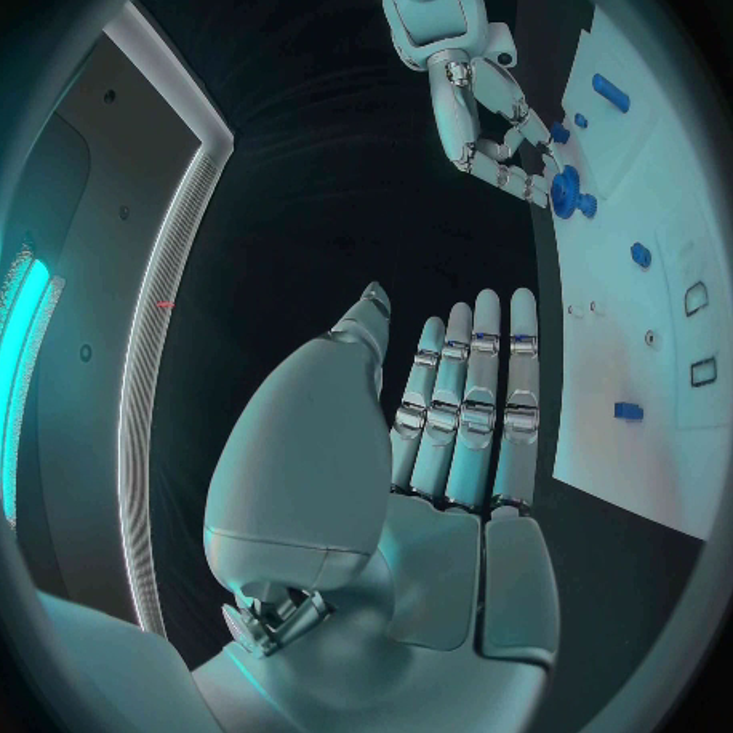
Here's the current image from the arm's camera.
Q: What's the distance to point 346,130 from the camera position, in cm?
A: About 87.4 centimetres
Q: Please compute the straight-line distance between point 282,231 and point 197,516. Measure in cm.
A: About 109.5 centimetres
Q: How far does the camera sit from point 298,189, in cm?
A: About 86.2 centimetres
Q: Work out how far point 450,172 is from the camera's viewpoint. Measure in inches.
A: About 28.1 inches
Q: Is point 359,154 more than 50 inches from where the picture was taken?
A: No
